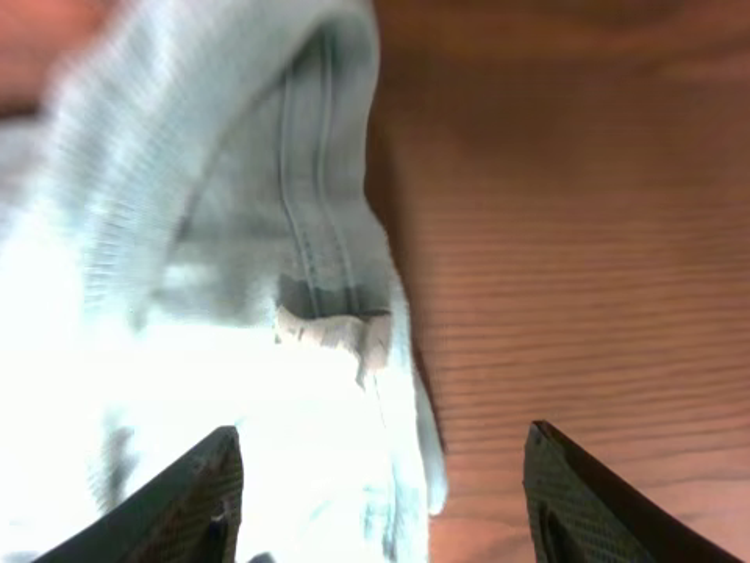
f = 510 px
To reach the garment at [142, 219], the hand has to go left.
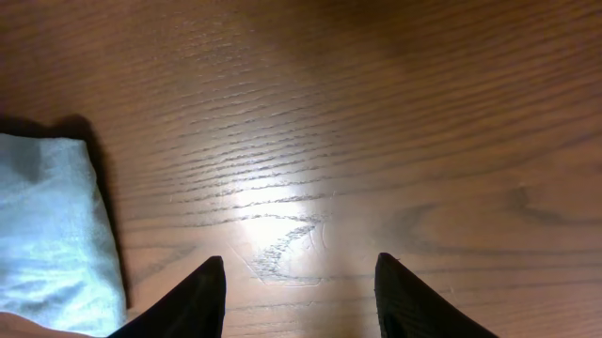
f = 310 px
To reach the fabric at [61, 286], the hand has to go left.
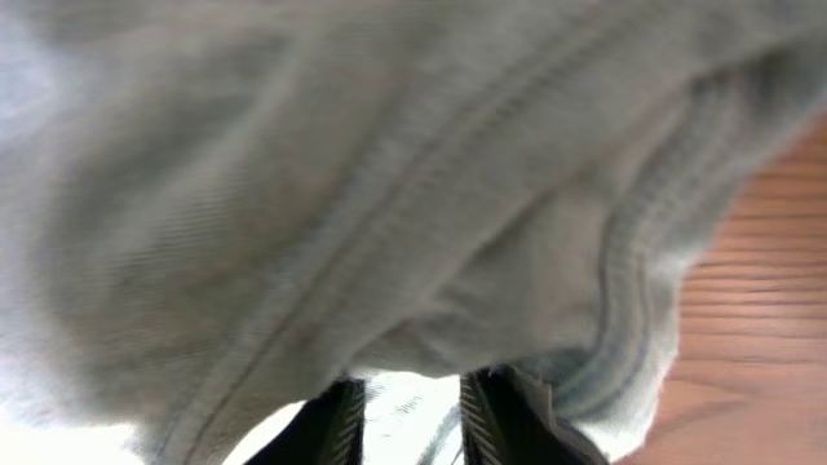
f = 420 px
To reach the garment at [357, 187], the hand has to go left.
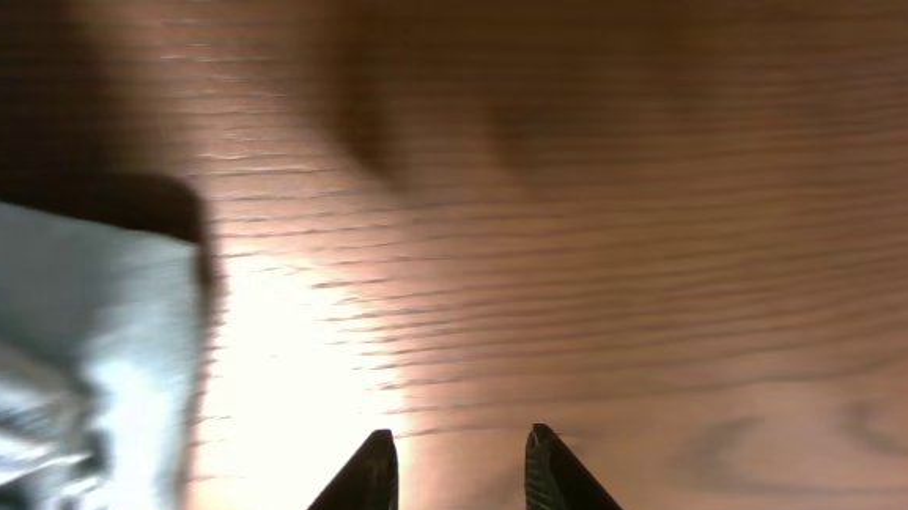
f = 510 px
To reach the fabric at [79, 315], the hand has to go left.
